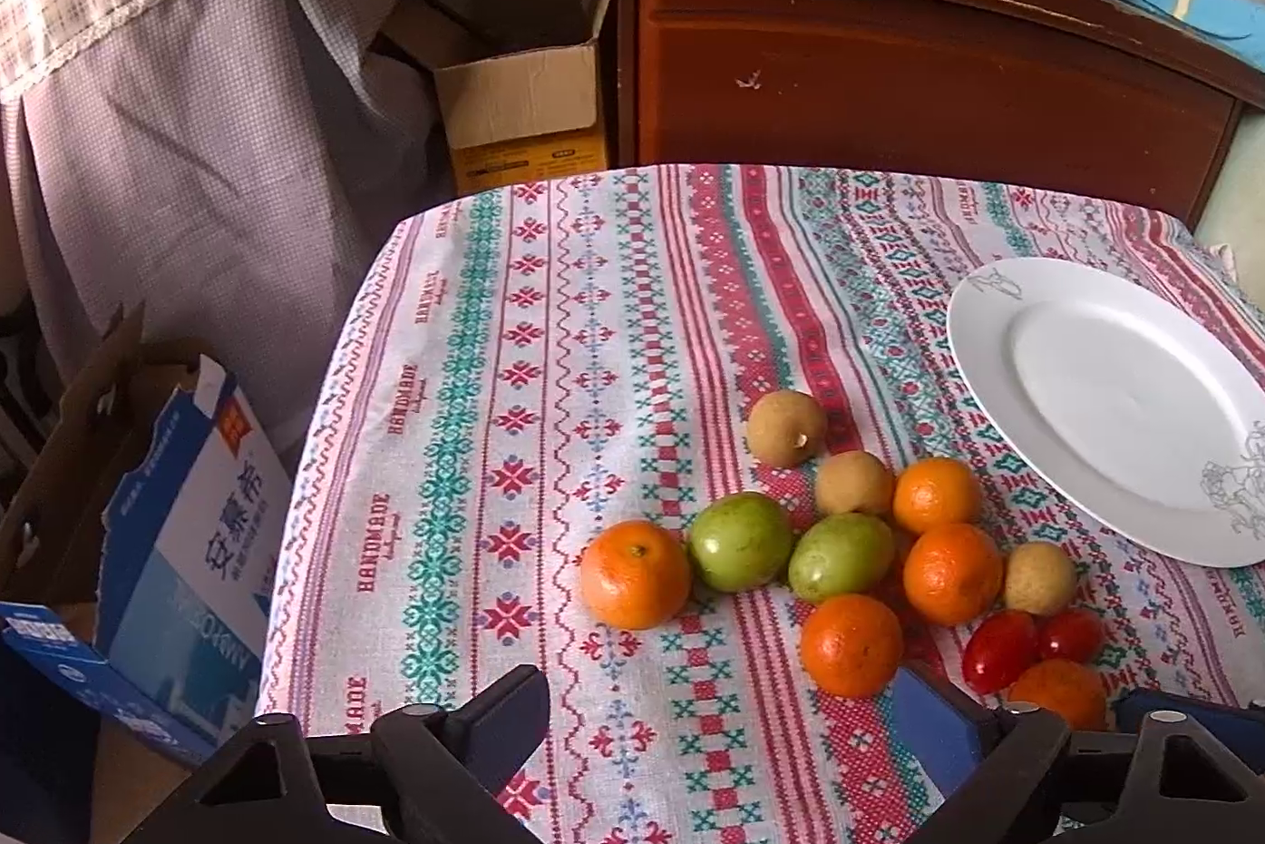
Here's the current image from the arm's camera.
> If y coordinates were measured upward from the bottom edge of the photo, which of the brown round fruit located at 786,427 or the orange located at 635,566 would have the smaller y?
the orange
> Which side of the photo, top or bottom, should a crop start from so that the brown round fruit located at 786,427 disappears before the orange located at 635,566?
top
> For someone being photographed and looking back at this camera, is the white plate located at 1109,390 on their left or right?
left
